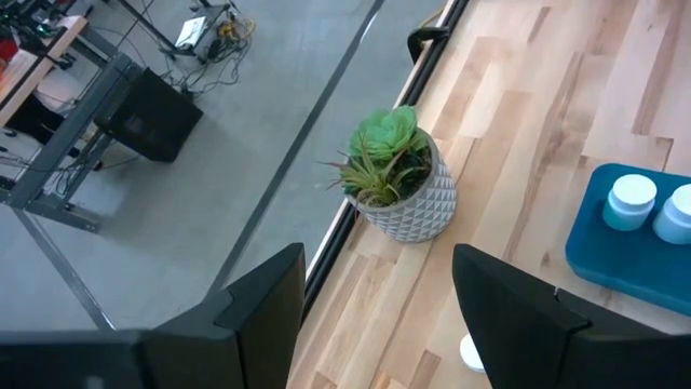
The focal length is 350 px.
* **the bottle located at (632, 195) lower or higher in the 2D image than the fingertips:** Higher.
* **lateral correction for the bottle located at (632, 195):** Right.
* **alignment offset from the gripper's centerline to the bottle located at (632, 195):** 28 cm right, 6 cm down.
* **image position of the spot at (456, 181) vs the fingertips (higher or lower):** Higher.
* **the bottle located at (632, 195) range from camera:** 36 cm.
